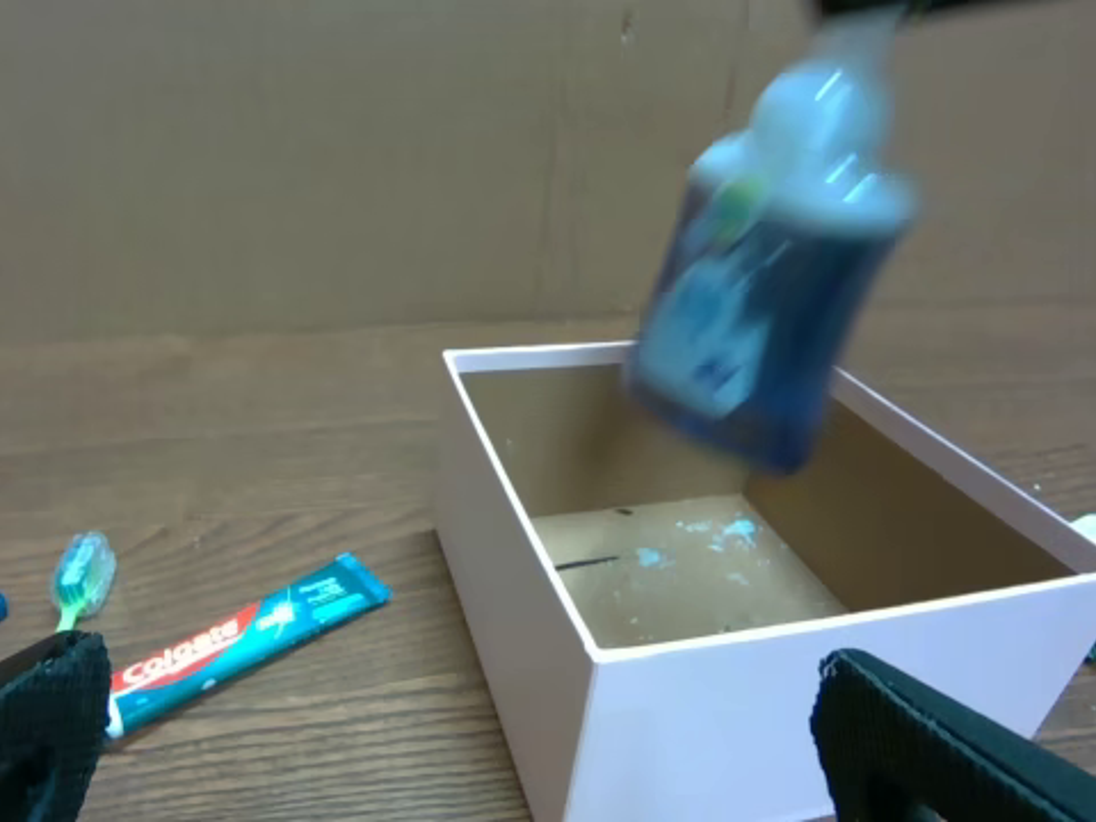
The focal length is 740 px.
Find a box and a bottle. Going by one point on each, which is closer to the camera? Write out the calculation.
Box: pixel (738, 571), depth: about 37.4 cm
Bottle: pixel (800, 208), depth: about 23.0 cm
Comparison: 23.0 < 37.4
Closer to the camera: bottle
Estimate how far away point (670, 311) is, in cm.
27.0
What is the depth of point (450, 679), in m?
0.306
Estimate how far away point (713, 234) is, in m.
0.252
